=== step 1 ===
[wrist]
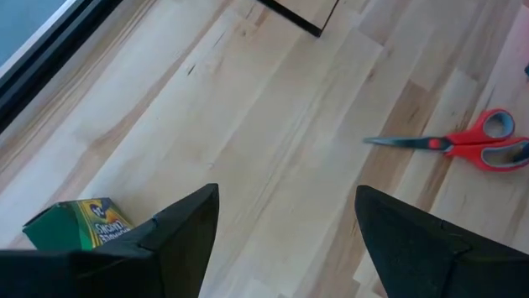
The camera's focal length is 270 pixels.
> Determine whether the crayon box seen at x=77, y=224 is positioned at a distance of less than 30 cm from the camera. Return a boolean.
True
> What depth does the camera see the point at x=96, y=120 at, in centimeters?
27.5 cm.
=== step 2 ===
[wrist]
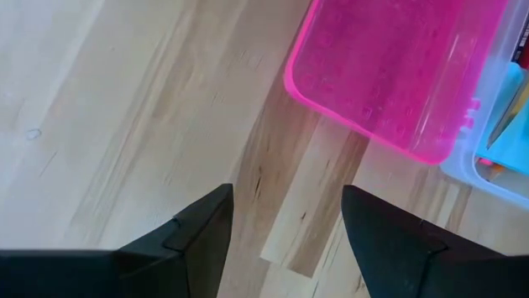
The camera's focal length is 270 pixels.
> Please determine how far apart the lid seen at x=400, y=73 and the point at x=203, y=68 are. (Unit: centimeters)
16.0 cm.
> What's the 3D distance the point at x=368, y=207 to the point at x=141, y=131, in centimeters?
17.1 cm.
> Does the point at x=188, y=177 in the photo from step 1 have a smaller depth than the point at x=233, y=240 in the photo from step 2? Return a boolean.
False
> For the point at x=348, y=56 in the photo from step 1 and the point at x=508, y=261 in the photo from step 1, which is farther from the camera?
The point at x=348, y=56 in the photo from step 1.
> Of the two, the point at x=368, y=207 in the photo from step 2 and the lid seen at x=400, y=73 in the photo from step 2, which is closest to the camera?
The point at x=368, y=207 in the photo from step 2.
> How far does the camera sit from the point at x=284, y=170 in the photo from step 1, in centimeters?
28.6 cm.
